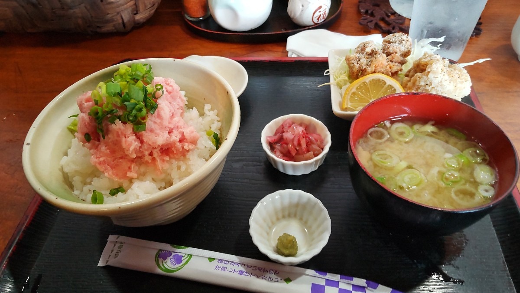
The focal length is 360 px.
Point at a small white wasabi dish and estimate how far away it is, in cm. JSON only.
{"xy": [290, 222], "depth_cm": 27.4}
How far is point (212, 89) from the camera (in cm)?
29.3
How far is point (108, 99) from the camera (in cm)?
24.6
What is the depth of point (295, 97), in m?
0.376
